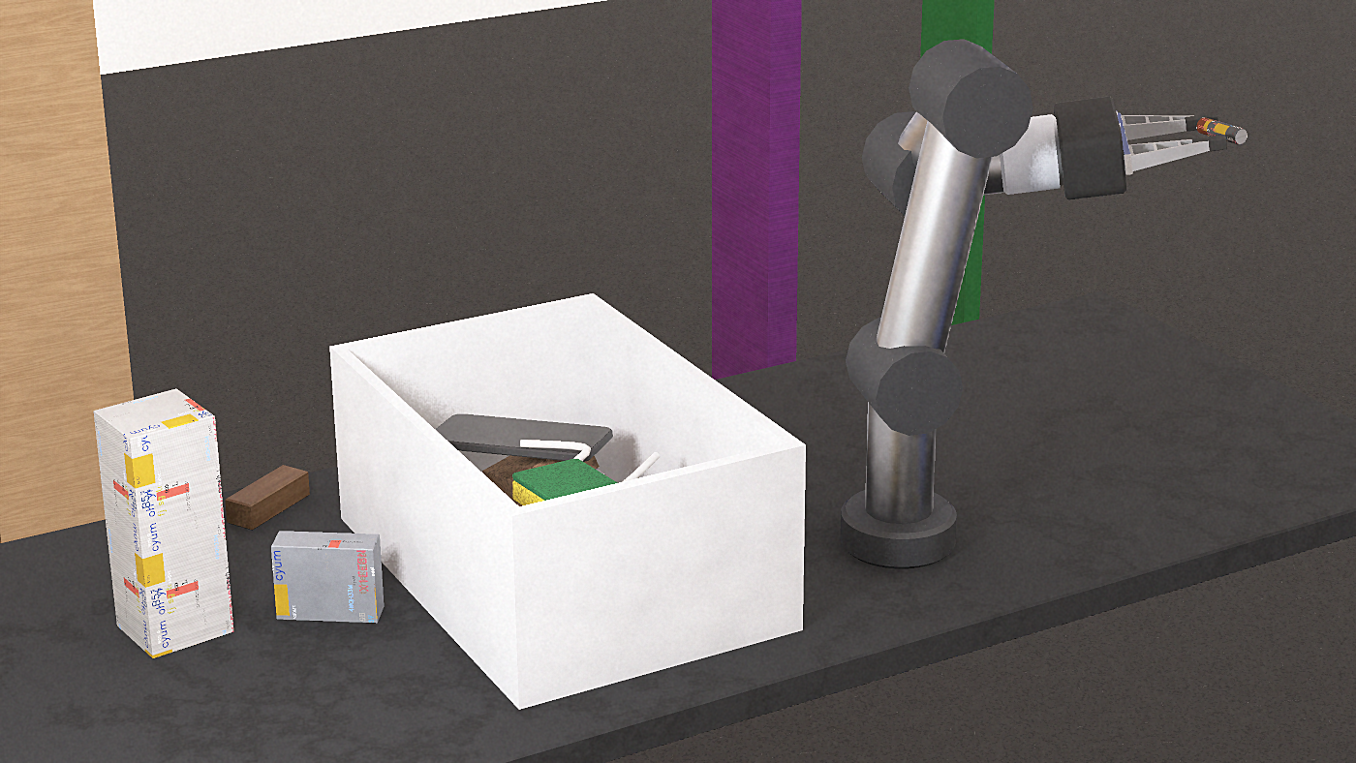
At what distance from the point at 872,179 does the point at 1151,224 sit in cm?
345.9

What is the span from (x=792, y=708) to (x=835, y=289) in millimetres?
1679

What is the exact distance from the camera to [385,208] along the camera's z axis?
18.436 feet

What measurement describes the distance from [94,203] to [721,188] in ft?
2.944

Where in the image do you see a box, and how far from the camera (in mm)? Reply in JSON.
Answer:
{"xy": [327, 576], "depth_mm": 2046}

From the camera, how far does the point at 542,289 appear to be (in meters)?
5.149

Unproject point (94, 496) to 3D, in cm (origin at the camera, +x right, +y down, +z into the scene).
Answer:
(-79.5, 15.6, 335.6)

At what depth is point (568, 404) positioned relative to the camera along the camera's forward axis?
2301mm

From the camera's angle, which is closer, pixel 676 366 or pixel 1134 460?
pixel 676 366

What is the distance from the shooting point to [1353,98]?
6.358m

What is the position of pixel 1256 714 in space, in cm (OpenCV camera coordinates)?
(84.3, 48.5, 358.8)

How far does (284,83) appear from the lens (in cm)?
652.8

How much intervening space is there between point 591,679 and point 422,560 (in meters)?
0.200

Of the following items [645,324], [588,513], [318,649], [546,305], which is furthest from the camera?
[645,324]

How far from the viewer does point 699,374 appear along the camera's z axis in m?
2.111

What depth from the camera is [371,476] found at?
7.023ft

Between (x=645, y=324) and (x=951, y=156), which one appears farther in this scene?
(x=645, y=324)

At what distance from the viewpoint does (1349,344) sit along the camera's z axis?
4859 mm
